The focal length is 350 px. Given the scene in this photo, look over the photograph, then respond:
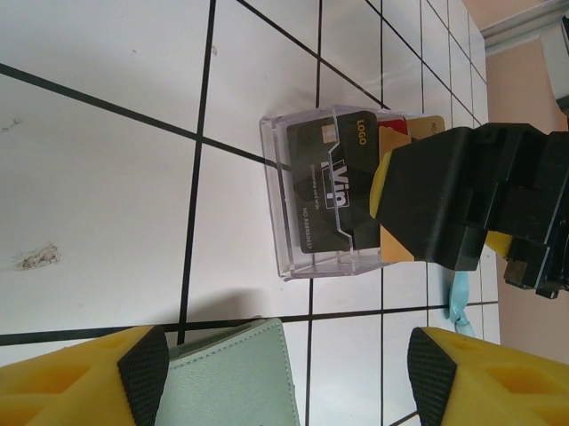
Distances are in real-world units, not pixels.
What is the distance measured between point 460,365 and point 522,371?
13 millimetres

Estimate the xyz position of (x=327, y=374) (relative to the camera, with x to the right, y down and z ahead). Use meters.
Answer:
(0.032, 0.116, 0.254)

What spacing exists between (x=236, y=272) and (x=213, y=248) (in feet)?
0.07

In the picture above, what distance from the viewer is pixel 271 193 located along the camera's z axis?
229mm

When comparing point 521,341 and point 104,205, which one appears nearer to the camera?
point 104,205

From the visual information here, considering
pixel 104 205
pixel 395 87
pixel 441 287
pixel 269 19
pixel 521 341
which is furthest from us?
pixel 521 341

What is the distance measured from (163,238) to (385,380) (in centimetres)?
24.4

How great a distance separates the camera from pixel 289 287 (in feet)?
0.77

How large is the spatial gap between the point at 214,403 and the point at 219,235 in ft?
0.28

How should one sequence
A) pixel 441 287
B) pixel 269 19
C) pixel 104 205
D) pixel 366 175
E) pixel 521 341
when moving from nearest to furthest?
pixel 104 205
pixel 366 175
pixel 269 19
pixel 441 287
pixel 521 341

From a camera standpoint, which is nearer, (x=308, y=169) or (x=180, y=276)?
(x=180, y=276)

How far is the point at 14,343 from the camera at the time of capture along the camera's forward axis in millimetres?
128

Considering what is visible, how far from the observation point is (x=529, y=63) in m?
0.68

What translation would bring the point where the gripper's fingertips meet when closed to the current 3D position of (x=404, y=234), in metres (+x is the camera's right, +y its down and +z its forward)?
(0.056, -0.025, 0.072)

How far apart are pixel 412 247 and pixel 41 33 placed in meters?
0.18

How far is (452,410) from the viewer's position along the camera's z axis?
7.1cm

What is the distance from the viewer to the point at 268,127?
0.760ft

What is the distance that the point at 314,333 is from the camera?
9.73 inches

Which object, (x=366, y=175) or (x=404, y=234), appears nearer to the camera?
(x=404, y=234)

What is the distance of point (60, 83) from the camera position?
5.75 inches

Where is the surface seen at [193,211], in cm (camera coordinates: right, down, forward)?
(-4.7, -0.2, 18.7)

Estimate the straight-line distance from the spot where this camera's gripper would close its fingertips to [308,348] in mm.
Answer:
160

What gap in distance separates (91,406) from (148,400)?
2.6 centimetres

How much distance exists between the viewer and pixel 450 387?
0.07 metres

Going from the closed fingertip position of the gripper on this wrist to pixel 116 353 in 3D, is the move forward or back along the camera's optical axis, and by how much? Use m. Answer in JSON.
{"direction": "back", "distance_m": 0.020}

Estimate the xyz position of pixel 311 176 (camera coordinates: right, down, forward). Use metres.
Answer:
(0.019, -0.026, 0.231)

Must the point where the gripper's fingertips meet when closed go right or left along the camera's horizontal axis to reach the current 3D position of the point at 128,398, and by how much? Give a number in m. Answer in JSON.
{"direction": "left", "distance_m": 0.034}
